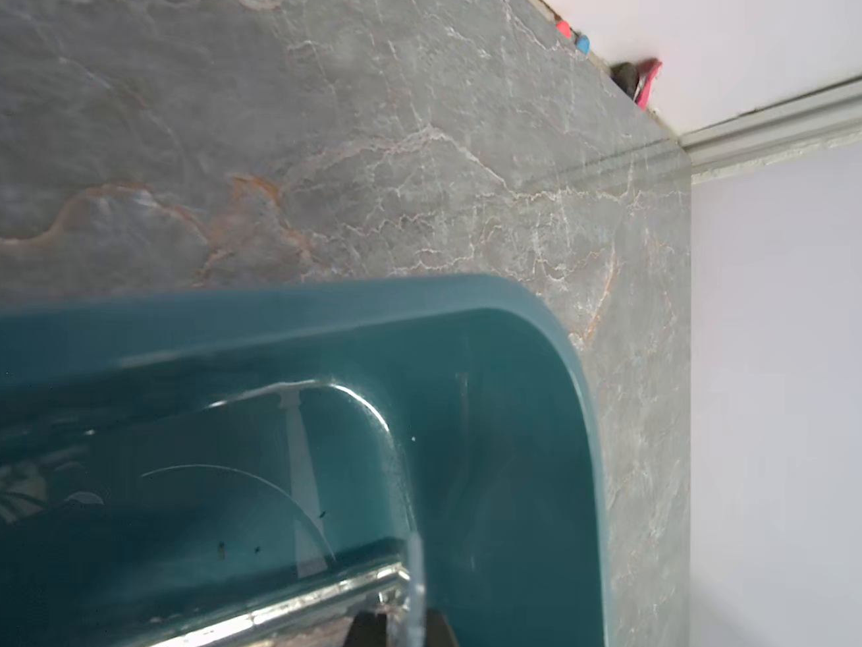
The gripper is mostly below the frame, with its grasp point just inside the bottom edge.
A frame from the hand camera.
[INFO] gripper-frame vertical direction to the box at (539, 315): up
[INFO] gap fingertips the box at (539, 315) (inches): 2.7
